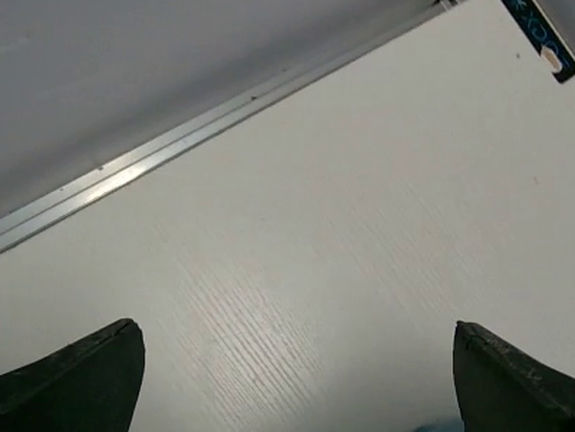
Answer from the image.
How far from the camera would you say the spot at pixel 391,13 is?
around 53 cm

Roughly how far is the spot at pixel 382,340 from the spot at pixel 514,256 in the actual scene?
around 14 cm

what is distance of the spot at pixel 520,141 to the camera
around 50 cm

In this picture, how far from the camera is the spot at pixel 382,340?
around 41 cm

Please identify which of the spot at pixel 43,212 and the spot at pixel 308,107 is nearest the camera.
the spot at pixel 43,212

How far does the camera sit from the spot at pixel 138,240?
around 39 cm

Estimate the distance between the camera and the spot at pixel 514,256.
around 46 cm

